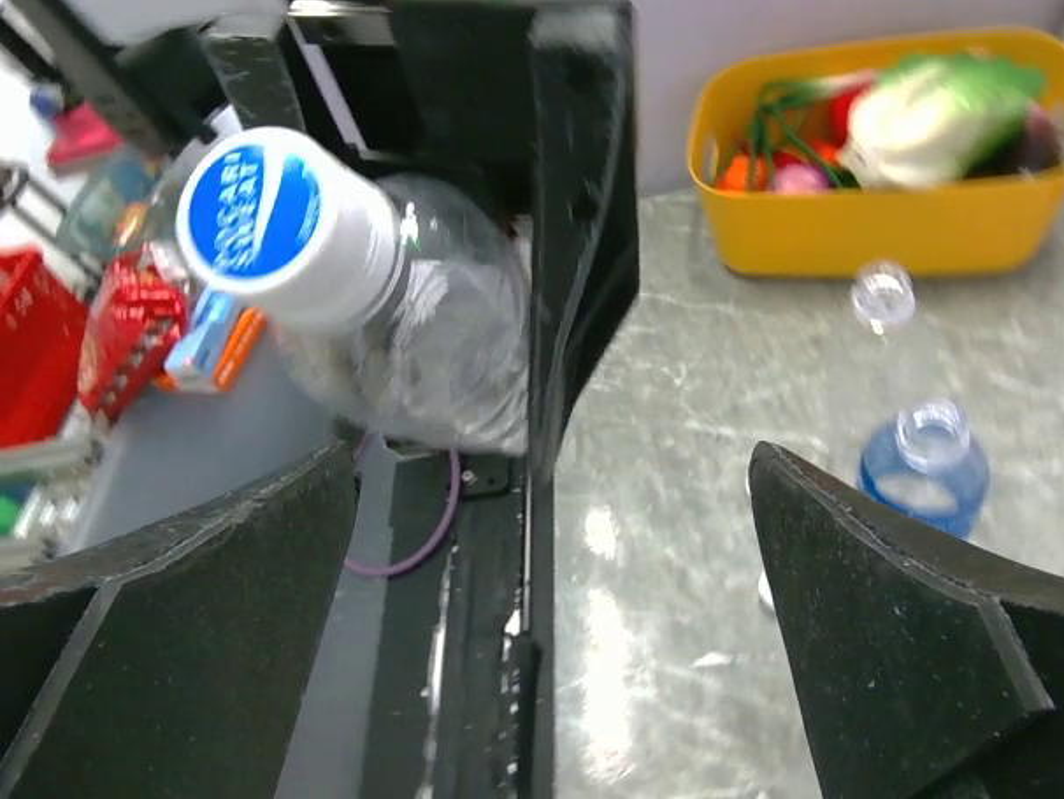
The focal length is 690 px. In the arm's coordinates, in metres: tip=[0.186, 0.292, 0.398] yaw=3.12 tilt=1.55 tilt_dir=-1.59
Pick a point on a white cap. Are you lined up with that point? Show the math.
White cap: at (283, 229)
Where the gripper would land if it went straight down: (724, 765)
Gap right in the image ≈ -0.029 m
Gap up in the image ≈ 0.013 m
Image right, in the arm's axes = (cos(yaw), sin(yaw)) = (cos(3.12), sin(3.12)) = (-1.000, 0.022)
Image up, in the arm's axes = (-sin(yaw), cos(yaw)) = (-0.022, -1.000)
Move = gap right × image right + gap up × image up = -0.029 × (-1.000, 0.022) + 0.013 × (-0.022, -1.000) = (0.029, -0.014) m
New position = tip + move = (0.186, 0.292) + (0.029, -0.014) = (0.215, 0.278) m
Distance to move = √(0.029² + (-0.014)²) = 0.032 m
Lined up (within 0.02 m)? 0.032 ≥ 0.02, so no
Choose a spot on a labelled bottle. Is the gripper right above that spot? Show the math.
Labelled bottle: at (334, 255)
Where the gripper would land if it went straight down: (724, 765)
Gap right in the image ≈ -0.024 m
Gap up in the image ≈ 0.014 m
Image right, in the arm's axes = (cos(yaw), sin(yaw)) = (cos(3.12), sin(3.12)) = (-1.000, 0.022)
Image up, in the arm's axes = (-sin(yaw), cos(yaw)) = (-0.022, -1.000)
Move = gap right × image right + gap up × image up = -0.024 × (-1.000, 0.022) + 0.014 × (-0.022, -1.000) = (0.024, -0.015) m
New position = tip + move = (0.186, 0.292) + (0.024, -0.015) = (0.210, 0.277) m
Distance to move = √(0.024² + (-0.015)²) = 0.028 m
Lined up (within 0.02 m)? 0.028 ≥ 0.02, so no
